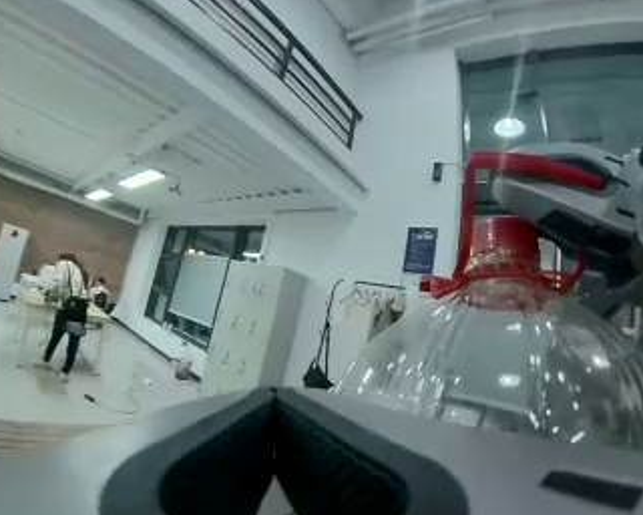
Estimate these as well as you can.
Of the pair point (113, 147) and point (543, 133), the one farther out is point (113, 147).
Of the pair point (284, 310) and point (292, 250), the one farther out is point (292, 250).
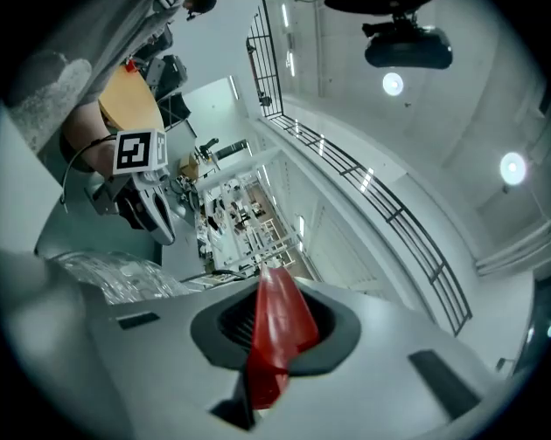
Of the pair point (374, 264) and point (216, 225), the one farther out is point (216, 225).
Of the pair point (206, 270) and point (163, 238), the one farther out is point (206, 270).
